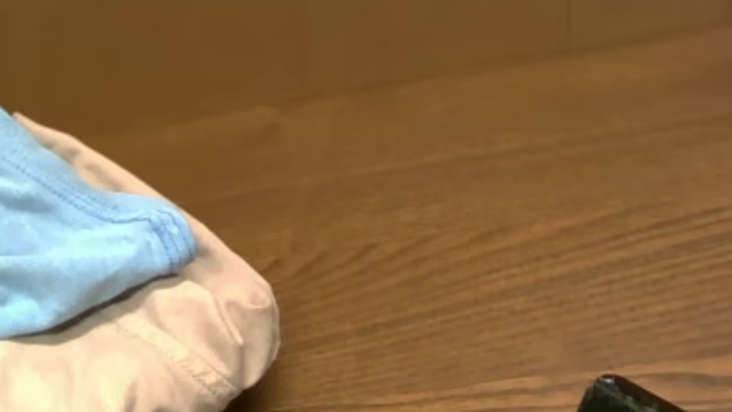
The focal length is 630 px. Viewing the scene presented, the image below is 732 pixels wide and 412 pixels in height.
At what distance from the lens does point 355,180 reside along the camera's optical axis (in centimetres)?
47.2

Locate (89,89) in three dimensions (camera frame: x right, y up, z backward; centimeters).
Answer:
(-27.3, 11.5, -58.6)

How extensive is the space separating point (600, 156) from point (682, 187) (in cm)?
5.9

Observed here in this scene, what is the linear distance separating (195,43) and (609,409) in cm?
54.6

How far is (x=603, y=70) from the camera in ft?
1.884

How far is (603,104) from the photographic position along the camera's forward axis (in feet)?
1.703

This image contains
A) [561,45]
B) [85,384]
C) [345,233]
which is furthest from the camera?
[561,45]

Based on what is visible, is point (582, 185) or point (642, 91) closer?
point (582, 185)

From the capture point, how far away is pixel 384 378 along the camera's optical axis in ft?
1.025

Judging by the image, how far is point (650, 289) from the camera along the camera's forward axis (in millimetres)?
344

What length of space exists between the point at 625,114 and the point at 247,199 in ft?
0.970

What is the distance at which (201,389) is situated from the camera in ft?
0.753

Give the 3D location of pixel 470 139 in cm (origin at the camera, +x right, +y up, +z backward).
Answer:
(8.0, 5.2, -50.0)

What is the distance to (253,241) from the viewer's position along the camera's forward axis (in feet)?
1.389

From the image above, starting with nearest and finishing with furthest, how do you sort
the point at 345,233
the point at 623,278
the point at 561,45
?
1. the point at 623,278
2. the point at 345,233
3. the point at 561,45

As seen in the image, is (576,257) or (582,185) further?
(582,185)

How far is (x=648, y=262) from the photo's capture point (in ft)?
1.183

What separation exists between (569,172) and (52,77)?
1.551 feet

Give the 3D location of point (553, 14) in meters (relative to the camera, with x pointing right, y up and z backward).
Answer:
(0.170, 0.176, -0.590)

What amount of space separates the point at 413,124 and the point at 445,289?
21.0 cm

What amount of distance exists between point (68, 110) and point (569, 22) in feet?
1.613

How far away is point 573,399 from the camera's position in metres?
0.292

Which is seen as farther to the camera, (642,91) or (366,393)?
(642,91)
